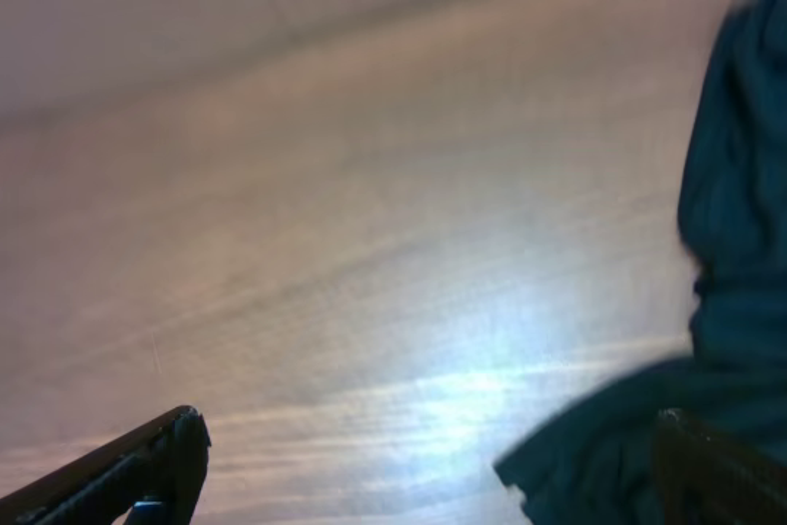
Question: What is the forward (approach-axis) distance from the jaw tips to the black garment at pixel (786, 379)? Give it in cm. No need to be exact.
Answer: 19 centimetres or so.

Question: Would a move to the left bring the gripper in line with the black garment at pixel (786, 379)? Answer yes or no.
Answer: no

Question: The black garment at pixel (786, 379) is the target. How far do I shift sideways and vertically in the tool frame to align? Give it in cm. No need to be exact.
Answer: Go 24 centimetres to the right and 14 centimetres down.

